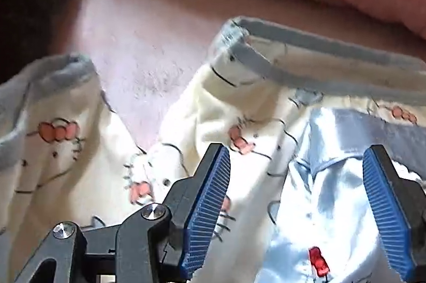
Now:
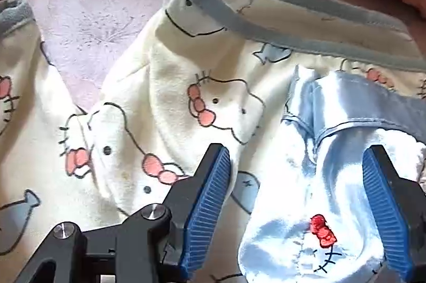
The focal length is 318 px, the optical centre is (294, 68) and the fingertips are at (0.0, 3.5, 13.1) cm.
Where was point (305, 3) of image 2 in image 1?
[333, 51]
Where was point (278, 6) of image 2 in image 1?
[310, 56]
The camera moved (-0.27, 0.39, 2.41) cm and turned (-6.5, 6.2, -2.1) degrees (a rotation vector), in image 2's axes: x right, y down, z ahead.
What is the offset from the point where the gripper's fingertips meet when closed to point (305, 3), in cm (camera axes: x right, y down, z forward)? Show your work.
Match in image 1: (333, 51)
Lens distortion: small
Corrected for the turn = (333, 51) rotated by (6.5, -6.2, 2.1) degrees = (300, 16)
Shift in y = 16 - 3 = 13 px
Pixels from centre = 16 - 68 = -52 px
Depth = (focal length * move down - pixels from centre * move ahead) / shift = (318 * 0.39 - (-52) * 2.41) / 13 = (124.02 - (-125.32)) / 13 = 249.34 / 13 = 19.2 cm
Right of the camera = (x - centre x) * depth / focal length = (305 - 294) * 19.2 / 318 = 0.7 cm
Down from the camera = (y - centre y) * depth / focal length = (3 - 68) * 19.2 / 318 = -3.9 cm
Offset = (right, down, depth) - fingertips = (0.7, -3.9, 19.2) - (0.0, 3.5, 13.1) = (0.7, -7.4, 6.1) cm
Between the fingers? no
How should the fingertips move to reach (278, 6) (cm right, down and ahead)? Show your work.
Match in image 1: (310, 56)
Lens distortion: small
Corrected for the turn = (310, 56) rotated by (6.5, -6.2, 2.1) degrees = (277, 19)
Shift in y = 19 - 6 = 13 px
Pixels from centre = 19 - 68 = -49 px
Depth = (focal length * move down - pixels from centre * move ahead) / shift = (318 * 0.39 - (-49) * 2.41) / 13 = (124.02 - (-118.09)) / 13 = 242.11 / 13 = 18.6 cm
Right of the camera = (x - centre x) * depth / focal length = (278 - 294) * 18.6 / 318 = -0.9 cm
Down from the camera = (y - centre y) * depth / focal length = (6 - 68) * 18.6 / 318 = -3.6 cm
Offset = (right, down, depth) - fingertips = (-0.9, -3.6, 18.6) - (0.0, 3.5, 13.1) = (-0.9, -7.1, 5.5) cm
Between the fingers? no
